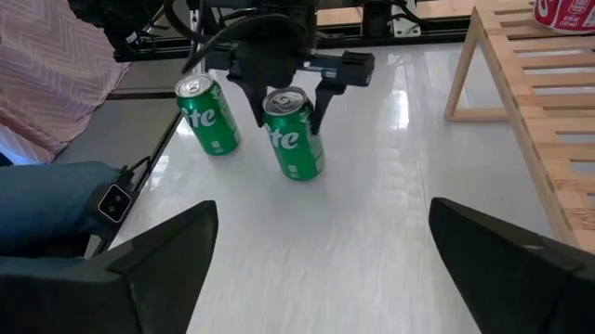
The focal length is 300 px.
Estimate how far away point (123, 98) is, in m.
2.102
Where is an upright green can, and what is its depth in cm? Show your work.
Position in the image: (295, 132)
Edge pixels: (270, 140), (311, 130)
Apparent size = √((311 - 270)² + (140 - 130)²) = 42 px
Real size ≈ 5.2 cm
Depth = focal length · real size / apparent size = 300 · 5.2 / 42 = 37.1 cm
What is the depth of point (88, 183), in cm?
59.6
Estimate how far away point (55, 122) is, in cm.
173.9
